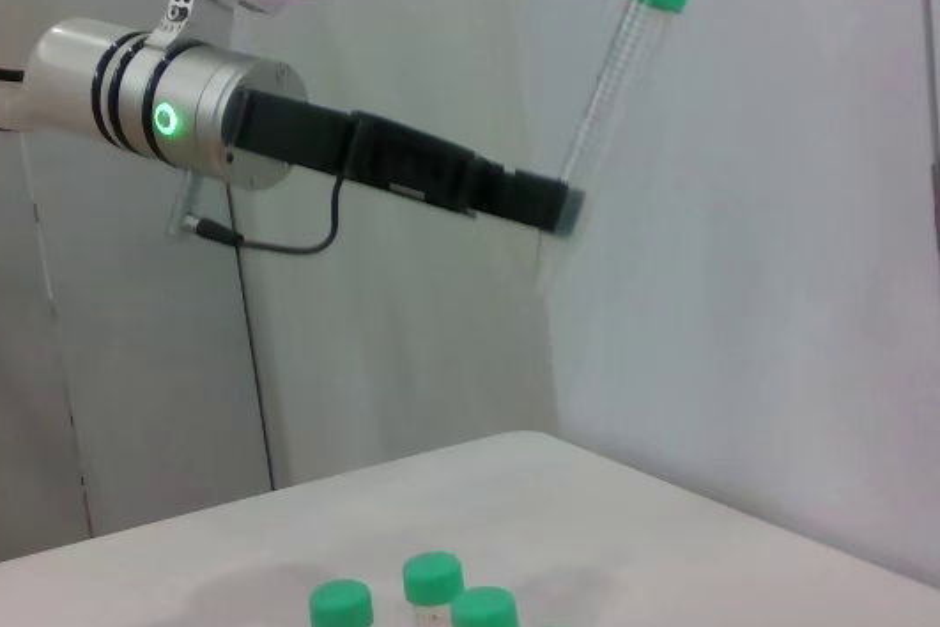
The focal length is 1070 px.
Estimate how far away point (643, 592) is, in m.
0.602
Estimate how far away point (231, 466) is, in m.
1.935
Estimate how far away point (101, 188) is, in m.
1.788
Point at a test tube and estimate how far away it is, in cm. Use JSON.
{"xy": [340, 603], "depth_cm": 34.1}
